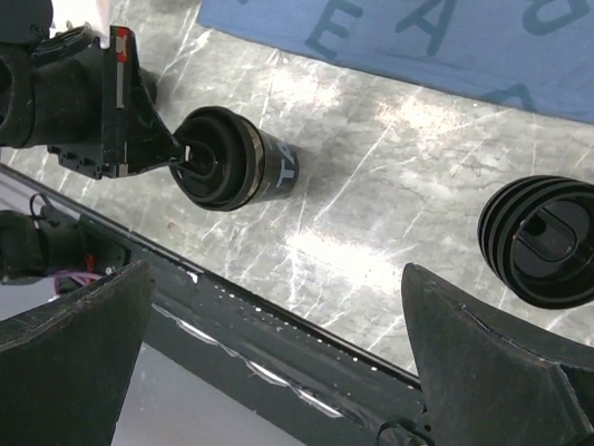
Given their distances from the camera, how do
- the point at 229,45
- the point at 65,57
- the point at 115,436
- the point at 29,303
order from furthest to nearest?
the point at 29,303, the point at 115,436, the point at 229,45, the point at 65,57

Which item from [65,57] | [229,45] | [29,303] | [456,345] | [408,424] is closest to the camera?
[456,345]

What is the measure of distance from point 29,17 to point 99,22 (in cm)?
8.9

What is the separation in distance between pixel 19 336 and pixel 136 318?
53 millimetres

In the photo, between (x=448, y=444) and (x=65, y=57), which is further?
(x=65, y=57)

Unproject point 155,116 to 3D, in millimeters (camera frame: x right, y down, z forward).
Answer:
(-106, -80, 327)

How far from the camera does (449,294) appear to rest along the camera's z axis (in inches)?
4.42

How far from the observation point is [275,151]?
401mm

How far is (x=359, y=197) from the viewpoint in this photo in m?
0.436

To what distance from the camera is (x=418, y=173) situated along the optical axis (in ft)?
1.337

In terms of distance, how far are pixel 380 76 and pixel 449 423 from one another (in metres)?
0.371

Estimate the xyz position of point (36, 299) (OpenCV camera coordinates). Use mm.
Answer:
(-423, 124, 699)

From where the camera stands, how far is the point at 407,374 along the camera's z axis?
41.9 centimetres

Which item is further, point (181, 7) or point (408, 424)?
point (181, 7)

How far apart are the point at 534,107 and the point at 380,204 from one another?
0.153 m

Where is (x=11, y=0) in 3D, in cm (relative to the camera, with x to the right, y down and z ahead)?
(-11.6, -9.1, 17.4)

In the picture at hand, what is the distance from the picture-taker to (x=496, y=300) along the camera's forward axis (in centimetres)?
38.0

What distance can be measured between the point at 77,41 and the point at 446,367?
0.274 m

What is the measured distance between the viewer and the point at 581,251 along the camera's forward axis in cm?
30.2

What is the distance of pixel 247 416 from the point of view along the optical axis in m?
0.503

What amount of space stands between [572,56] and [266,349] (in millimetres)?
398

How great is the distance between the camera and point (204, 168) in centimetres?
37.4

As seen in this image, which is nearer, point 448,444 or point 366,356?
point 448,444
